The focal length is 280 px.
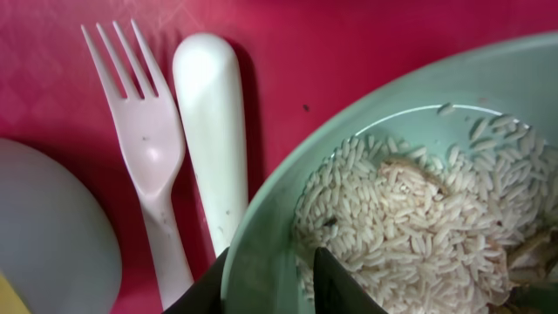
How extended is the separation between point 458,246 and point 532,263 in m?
0.022

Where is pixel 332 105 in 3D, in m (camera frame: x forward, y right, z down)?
(0.090, 0.018, -0.016)

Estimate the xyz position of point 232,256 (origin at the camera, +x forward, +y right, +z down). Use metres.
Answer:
(0.075, -0.012, 0.027)

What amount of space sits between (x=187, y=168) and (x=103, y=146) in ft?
0.118

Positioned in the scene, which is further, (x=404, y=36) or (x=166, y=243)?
(x=166, y=243)

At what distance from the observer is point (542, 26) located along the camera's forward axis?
0.076 meters

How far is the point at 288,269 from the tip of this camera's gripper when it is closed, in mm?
6

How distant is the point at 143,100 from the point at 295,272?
0.078m

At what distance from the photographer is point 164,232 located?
0.108 meters

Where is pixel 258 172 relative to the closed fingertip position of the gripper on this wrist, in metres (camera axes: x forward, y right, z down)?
(0.007, -0.006, -0.029)

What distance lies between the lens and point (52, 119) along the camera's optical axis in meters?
0.109

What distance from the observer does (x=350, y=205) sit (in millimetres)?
93

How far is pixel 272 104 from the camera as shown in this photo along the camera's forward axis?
0.093 m

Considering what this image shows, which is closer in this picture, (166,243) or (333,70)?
(333,70)

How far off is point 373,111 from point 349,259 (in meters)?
0.050

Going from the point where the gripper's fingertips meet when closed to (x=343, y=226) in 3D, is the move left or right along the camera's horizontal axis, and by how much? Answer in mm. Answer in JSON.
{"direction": "right", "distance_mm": 22}

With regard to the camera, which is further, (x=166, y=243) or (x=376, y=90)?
(x=166, y=243)

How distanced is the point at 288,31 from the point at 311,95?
2.0cm

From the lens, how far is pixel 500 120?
0.265 feet

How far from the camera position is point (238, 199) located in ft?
0.324

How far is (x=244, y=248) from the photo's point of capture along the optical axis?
0.254 feet

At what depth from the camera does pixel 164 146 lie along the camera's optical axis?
9.8cm

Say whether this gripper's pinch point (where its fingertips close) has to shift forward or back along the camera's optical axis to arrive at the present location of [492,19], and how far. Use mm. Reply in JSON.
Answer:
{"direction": "back", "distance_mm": 18}

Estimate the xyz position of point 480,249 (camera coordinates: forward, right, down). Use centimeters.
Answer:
(8.9, 6.5, 2.9)
